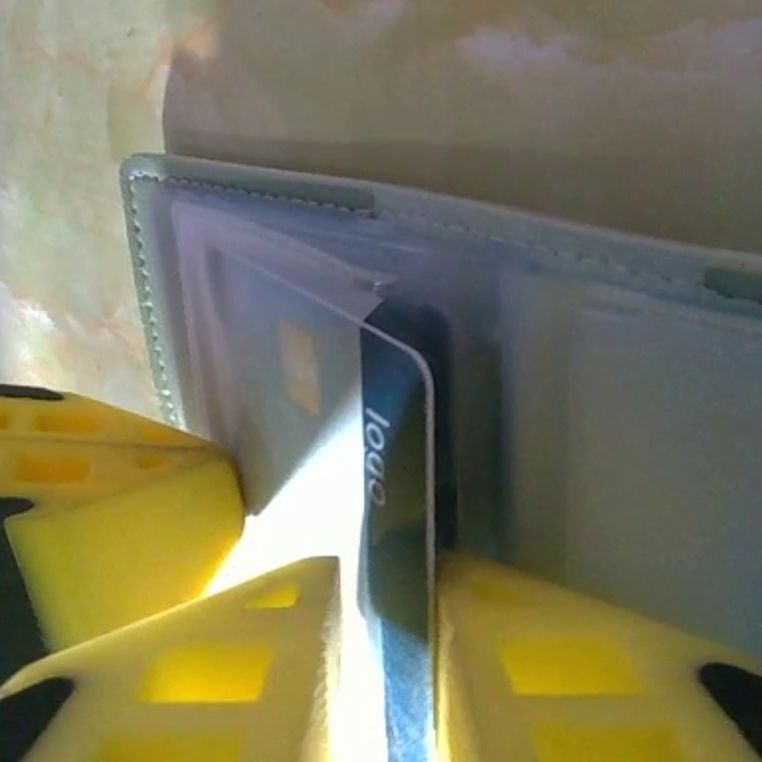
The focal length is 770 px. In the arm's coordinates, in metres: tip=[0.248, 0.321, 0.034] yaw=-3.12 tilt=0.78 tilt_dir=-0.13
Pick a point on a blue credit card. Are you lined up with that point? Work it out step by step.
Blue credit card: at (396, 426)
Going straight down, the gripper lands at: (385, 589)
Offset right in the image ≈ -0.001 m
Offset up in the image ≈ 0.021 m
Image right, in the arm's axes = (cos(yaw), sin(yaw)) = (cos(-3.12), sin(-3.12)) = (-1.000, -0.022)
Image up, in the arm's axes = (-sin(yaw), cos(yaw)) = (0.022, -1.000)
Move = offset right · image right + offset up · image up = -0.001 · (-1.000, -0.022) + 0.021 · (0.022, -1.000) = (0.001, -0.021) m
New position = tip + move = (0.248, 0.321) + (0.001, -0.021) = (0.249, 0.300) m
Distance to move = √(0.001² + (-0.021)²) = 0.021 m
Lined up (within 0.02 m)? 0.021 ≥ 0.02, so no
